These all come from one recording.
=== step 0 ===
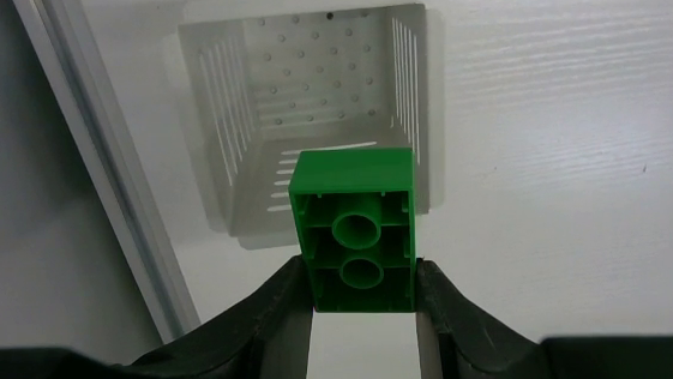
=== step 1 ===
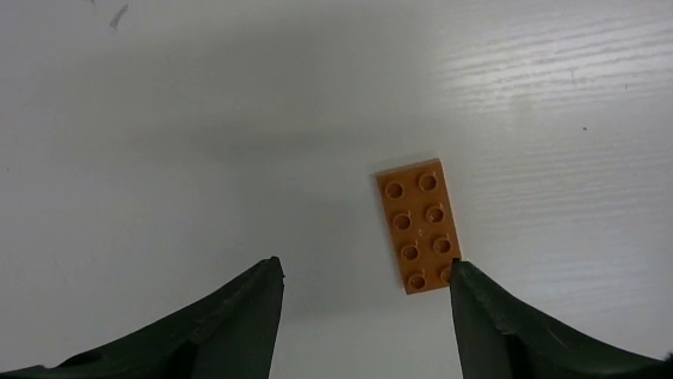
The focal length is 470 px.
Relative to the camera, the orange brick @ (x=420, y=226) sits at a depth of 232 mm.
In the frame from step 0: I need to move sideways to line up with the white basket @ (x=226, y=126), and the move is 55 mm left.
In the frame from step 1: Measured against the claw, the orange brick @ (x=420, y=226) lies right.
